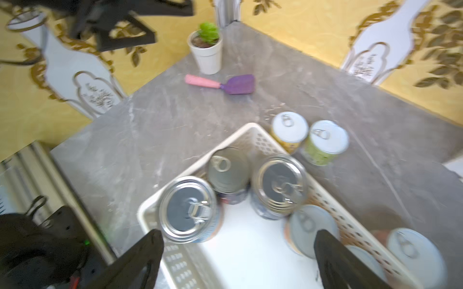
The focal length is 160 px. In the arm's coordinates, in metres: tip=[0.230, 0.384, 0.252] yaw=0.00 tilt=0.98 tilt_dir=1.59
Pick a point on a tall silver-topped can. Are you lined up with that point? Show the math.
Tall silver-topped can: pixel (190, 210)
Spot straight below the gripper: (240, 243)
Offset right in the image ≈ -0.070 m
Offset up in the image ≈ 0.037 m
Image right, in the arm's axes = (cos(yaw), sin(yaw)) = (cos(0.00), sin(0.00)) = (1.000, 0.000)
Image up, in the arm's axes = (-sin(yaw), cos(yaw)) = (0.000, 1.000)
Move = offset right × image right + offset up × image up = -0.070 × (1.000, 0.000) + 0.037 × (0.000, 1.000) = (-0.070, 0.037) m
Target = tip + move = (0.230, 0.384) + (-0.070, 0.037) = (0.160, 0.421) m
Distance to move = √((-0.070)² + 0.037²) = 0.079 m
Lined up (within 0.02 m)? 0.079 ≥ 0.02, so no
